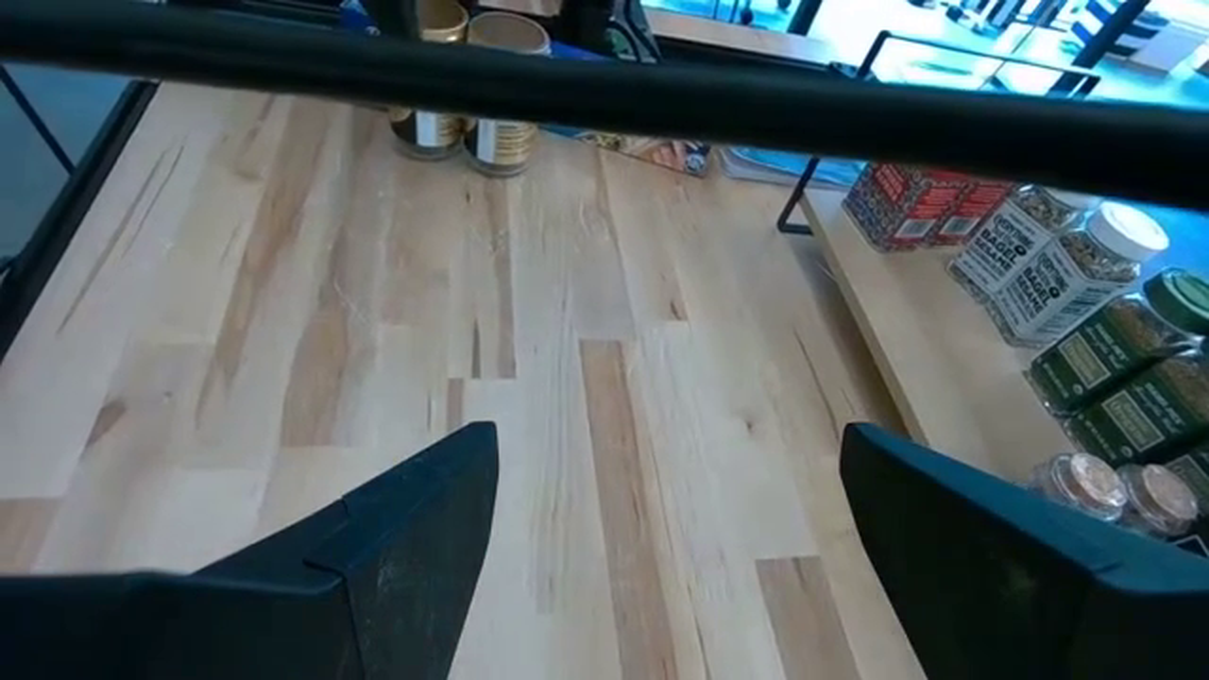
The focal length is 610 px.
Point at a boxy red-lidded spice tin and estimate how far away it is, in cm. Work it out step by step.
Position in the image: (900, 201)
Opposite edges: (862, 173), (940, 225)
Apparent span = sqrt((940 - 862)^2 + (225 - 173)^2) = 94 px
Physical span ≈ 7.5 cm
Depth = focal length * physical span / apparent span = 610 * 7.5 / 94 = 48.7 cm
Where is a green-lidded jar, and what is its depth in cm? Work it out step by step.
Position in the image: (1147, 323)
Opposite edges: (1105, 306), (1140, 368)
Apparent span = sqrt((1140 - 1105)^2 + (368 - 306)^2) = 71 px
Physical span ≈ 4.4 cm
Depth = focal length * physical span / apparent span = 610 * 4.4 / 71 = 37.8 cm
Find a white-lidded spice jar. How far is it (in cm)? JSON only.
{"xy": [501, 140], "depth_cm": 48.4}
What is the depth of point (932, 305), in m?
0.47
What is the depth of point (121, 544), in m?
0.29
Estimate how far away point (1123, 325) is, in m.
0.38
